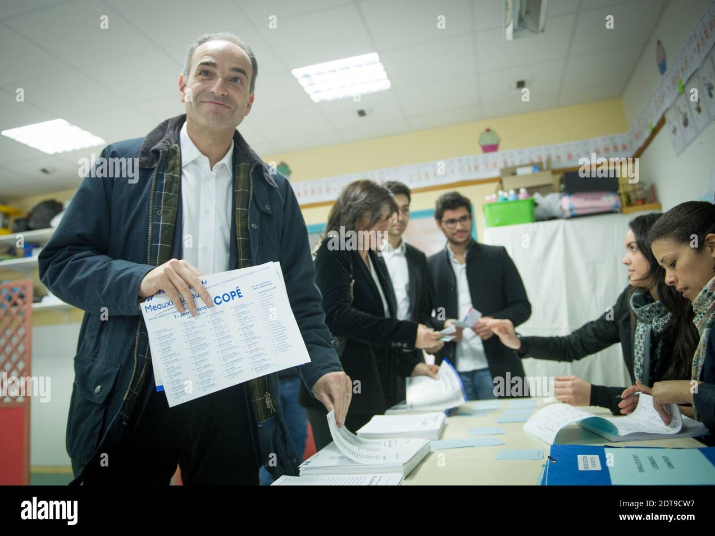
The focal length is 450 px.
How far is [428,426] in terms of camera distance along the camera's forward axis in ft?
3.36

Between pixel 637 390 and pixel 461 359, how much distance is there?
2.93ft

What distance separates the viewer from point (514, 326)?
1.89 m

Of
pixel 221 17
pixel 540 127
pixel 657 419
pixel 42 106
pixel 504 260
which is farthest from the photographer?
pixel 540 127

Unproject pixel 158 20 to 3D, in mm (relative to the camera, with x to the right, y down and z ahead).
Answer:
(-669, -834, 1529)

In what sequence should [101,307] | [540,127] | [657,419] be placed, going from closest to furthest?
[101,307], [657,419], [540,127]

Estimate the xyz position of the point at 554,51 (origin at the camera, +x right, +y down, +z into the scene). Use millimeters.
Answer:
(973, -1073, 2248)

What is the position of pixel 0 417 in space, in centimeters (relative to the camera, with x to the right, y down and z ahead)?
(-130, 54, 165)

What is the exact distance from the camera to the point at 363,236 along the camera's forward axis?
5.03 ft

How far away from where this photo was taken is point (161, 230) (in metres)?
0.84

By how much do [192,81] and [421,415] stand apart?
37.7 inches

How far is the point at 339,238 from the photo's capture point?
58.2 inches

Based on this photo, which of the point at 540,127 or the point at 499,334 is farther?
the point at 540,127

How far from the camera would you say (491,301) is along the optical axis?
6.77ft

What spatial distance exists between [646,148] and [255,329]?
1469 millimetres

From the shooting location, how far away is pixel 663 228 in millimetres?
932

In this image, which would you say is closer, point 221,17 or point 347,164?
point 221,17

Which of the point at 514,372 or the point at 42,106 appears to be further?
the point at 514,372

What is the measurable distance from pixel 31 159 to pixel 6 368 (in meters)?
1.18

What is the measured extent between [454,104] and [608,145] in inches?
40.6

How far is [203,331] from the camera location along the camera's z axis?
2.30 ft

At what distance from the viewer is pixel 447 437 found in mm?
1011
